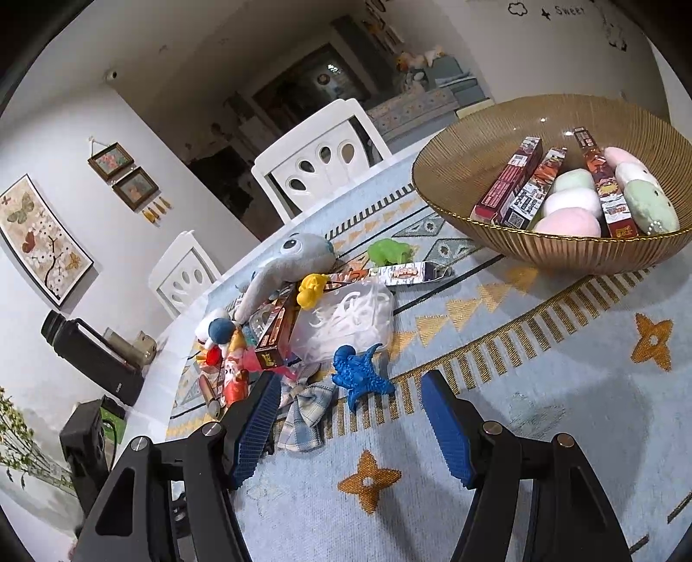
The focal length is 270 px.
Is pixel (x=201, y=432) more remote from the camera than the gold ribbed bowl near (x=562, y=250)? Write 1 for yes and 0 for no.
0
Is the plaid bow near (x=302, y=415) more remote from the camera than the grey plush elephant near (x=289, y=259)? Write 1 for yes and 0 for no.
0
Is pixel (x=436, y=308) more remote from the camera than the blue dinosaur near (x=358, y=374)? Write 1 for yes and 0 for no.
1
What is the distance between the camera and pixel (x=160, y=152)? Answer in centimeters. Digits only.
112.4
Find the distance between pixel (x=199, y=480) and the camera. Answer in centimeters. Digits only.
5.0
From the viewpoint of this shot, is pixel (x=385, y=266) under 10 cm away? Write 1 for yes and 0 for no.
0
